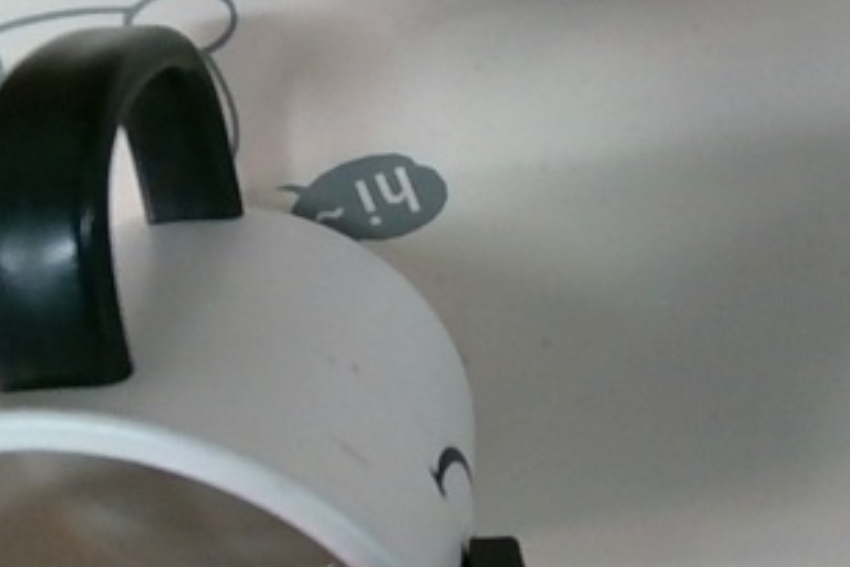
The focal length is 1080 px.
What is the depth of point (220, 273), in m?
0.15
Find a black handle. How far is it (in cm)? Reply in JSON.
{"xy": [81, 198], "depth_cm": 11.4}
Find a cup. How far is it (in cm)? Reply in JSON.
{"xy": [234, 429], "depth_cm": 11.6}
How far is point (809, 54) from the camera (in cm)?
19.0
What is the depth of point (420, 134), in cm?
19.1
